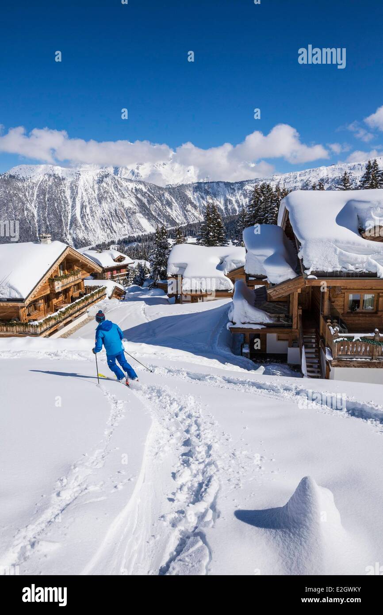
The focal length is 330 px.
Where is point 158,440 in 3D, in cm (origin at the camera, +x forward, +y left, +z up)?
(572, 58, -231)

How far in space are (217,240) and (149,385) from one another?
4481 centimetres

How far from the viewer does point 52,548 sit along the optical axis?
9.95ft

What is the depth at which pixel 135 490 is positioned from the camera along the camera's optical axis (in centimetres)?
404

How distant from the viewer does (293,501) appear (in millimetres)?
3389

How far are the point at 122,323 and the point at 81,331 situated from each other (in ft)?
12.2

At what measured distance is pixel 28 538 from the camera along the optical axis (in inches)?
124

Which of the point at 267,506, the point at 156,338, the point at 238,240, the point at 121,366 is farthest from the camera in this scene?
the point at 238,240

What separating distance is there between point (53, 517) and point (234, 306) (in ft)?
47.0

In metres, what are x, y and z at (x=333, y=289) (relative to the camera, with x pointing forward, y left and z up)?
(14.88, -6.39, 0.83)

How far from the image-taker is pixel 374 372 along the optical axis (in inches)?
500

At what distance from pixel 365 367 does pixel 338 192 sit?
9277 millimetres

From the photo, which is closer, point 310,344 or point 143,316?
point 310,344

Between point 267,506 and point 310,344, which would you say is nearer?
point 267,506

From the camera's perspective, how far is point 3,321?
2403 cm

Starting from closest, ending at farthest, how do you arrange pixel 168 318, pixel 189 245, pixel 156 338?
pixel 156 338, pixel 168 318, pixel 189 245

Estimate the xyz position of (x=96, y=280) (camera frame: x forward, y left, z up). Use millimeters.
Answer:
(49062, 14101, 3977)

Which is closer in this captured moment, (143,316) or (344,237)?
(344,237)

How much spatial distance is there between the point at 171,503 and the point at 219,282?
1279 inches

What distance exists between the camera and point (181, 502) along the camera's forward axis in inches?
161

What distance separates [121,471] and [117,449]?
2.28 feet

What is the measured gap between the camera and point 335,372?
12.8 metres

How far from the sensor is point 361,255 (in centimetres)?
1370
